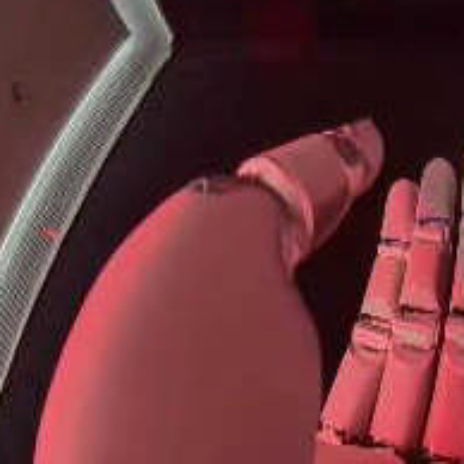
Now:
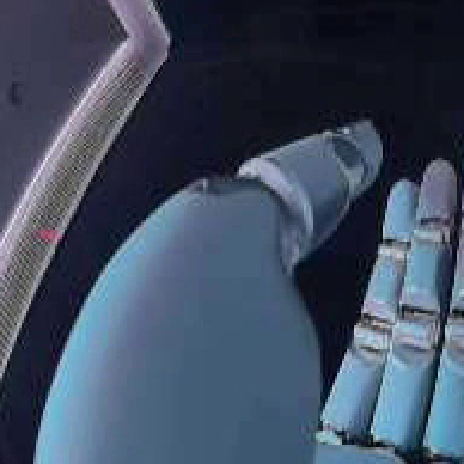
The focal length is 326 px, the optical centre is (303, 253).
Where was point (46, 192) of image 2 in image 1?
[49, 191]
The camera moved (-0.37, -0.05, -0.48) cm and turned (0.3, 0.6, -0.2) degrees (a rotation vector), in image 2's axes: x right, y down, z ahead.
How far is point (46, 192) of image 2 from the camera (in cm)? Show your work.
In image 1: (49, 191)
Lens distortion: too large to triangulate
Depth by eye ≈ 125.5 cm
